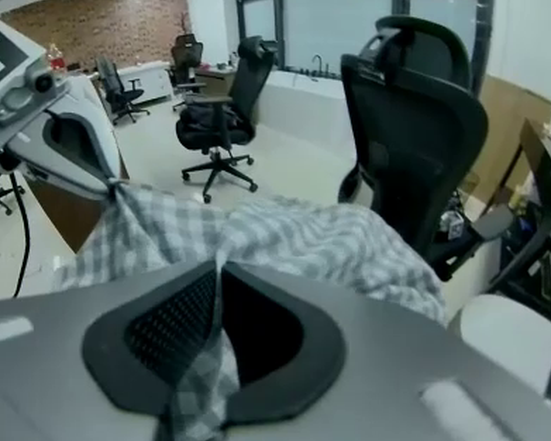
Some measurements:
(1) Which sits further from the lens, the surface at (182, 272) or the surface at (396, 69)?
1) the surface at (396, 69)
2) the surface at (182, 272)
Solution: 1)
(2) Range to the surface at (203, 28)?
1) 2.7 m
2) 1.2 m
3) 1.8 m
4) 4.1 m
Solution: 1)
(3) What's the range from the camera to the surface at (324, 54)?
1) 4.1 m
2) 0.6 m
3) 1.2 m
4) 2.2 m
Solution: 4)
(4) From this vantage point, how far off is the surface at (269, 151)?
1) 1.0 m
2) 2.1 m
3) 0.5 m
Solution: 2)
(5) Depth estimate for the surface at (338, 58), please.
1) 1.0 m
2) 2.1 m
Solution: 2)
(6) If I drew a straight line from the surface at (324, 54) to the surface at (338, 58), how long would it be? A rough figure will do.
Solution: 0.2 m
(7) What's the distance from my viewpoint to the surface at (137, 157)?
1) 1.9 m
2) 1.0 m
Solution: 1)
